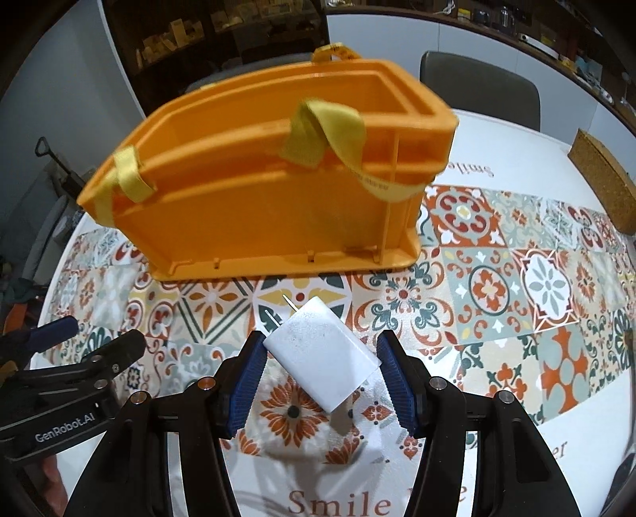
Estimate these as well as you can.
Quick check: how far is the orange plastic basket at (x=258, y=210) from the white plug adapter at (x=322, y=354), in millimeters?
about 108 mm

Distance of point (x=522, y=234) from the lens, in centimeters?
about 22.5 cm

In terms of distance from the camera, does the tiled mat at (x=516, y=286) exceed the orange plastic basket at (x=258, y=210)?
yes

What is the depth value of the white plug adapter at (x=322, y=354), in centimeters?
about 10.4 cm

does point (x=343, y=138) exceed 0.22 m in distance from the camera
no

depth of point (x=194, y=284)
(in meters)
about 0.241 m

